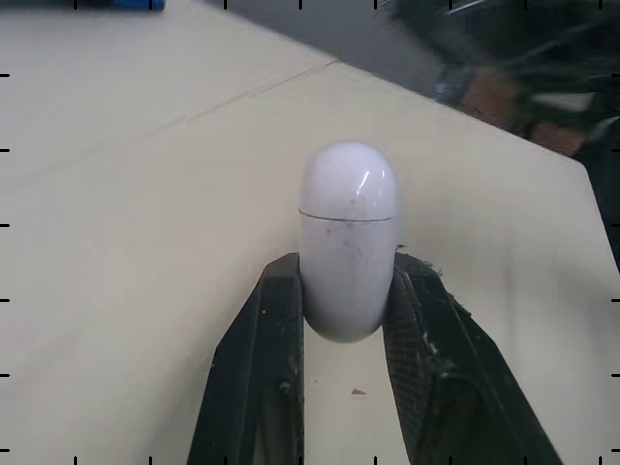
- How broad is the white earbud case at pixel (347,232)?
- 2.0cm.
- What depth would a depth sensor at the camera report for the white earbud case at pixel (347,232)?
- 7.1cm.
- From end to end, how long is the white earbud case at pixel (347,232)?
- 4.2cm.
